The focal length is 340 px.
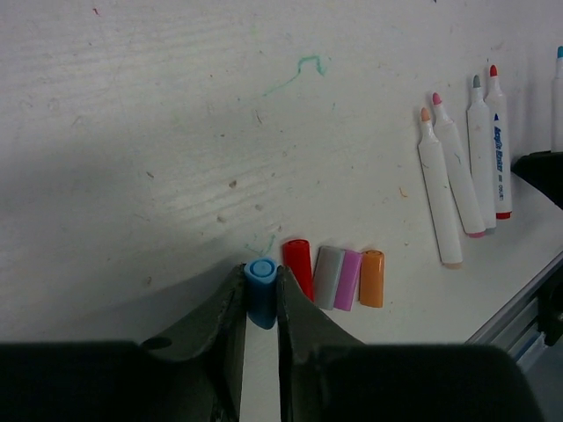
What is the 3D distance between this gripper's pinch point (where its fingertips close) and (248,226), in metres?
0.021

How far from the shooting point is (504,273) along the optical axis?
0.961 feet

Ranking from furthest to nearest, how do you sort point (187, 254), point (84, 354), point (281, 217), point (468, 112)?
point (468, 112), point (281, 217), point (187, 254), point (84, 354)

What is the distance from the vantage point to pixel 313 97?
158mm

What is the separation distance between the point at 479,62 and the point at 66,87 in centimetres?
23.7

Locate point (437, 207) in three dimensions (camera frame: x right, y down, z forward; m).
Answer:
(0.095, -0.004, 0.215)

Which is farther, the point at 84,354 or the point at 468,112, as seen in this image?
the point at 468,112

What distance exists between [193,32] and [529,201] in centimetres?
30.5

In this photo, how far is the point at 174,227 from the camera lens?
133 mm

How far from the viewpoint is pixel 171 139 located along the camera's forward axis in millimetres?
127

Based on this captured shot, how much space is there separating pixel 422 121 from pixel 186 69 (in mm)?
136

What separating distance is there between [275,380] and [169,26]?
164mm

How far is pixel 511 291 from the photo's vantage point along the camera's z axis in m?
0.306

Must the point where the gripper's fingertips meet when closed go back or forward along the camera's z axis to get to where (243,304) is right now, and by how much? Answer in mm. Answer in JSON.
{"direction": "back", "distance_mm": 38}

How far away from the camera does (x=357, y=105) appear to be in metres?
0.173

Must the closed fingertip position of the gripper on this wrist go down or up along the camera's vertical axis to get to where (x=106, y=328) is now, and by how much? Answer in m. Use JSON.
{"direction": "down", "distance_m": 0.018}

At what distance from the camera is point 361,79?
0.561 feet

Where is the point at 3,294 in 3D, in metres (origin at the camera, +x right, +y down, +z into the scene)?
(-0.089, 0.025, 0.107)

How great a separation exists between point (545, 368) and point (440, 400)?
18.57 inches

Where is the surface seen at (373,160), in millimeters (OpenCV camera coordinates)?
(47, -29, 185)

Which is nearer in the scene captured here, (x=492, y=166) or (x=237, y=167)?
(x=237, y=167)

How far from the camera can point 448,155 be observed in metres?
0.215

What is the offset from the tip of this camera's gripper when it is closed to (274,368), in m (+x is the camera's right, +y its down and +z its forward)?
(0.002, 0.054, 0.024)

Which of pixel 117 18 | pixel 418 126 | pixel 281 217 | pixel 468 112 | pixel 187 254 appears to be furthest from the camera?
pixel 468 112

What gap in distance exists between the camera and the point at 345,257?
0.583ft

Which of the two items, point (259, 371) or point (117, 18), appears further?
point (259, 371)

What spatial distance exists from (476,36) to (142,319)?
0.820 feet
